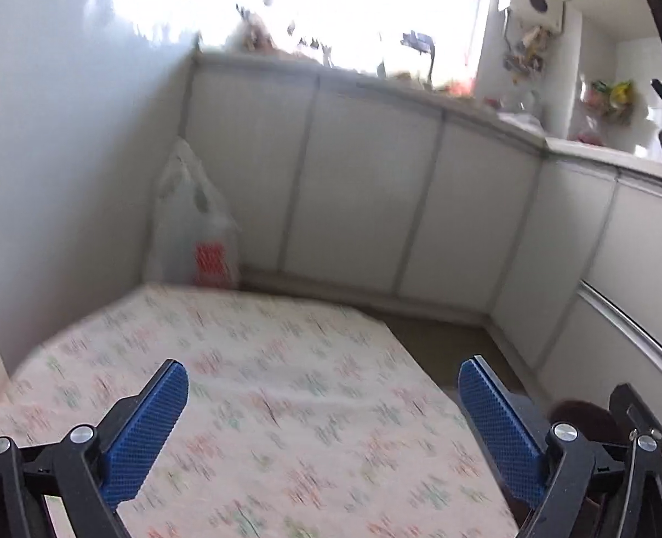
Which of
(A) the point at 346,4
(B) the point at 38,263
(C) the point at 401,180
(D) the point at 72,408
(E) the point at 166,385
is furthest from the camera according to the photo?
(A) the point at 346,4

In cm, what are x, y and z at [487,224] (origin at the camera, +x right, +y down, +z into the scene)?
(54.0, -15.3, 107.5)

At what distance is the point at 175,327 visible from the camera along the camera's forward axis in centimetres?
47.6

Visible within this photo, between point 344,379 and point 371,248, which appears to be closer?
point 344,379

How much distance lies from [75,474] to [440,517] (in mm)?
356

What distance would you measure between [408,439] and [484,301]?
3.136ft

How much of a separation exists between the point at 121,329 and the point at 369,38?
5.149 ft

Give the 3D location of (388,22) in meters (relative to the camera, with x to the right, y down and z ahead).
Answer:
(0.285, -1.195, 1.310)

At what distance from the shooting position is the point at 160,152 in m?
0.829

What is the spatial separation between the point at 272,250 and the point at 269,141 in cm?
35.5

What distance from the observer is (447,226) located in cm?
107.8

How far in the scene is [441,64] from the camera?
131.2cm

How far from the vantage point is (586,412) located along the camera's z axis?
0.435 meters

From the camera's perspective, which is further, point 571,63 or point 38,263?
point 571,63

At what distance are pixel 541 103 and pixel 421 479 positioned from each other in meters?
1.739

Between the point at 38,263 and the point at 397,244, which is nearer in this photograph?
the point at 38,263

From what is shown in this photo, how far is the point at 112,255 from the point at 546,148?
53.16 inches

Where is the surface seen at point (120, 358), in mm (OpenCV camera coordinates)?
(-281, 120, 379)

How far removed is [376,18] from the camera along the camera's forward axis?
1.305 meters

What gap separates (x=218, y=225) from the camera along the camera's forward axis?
2.872 feet

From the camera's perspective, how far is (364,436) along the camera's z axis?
37.0 centimetres

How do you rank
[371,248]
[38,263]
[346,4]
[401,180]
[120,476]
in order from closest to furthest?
[120,476]
[38,263]
[401,180]
[371,248]
[346,4]

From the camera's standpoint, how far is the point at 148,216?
2.788 feet
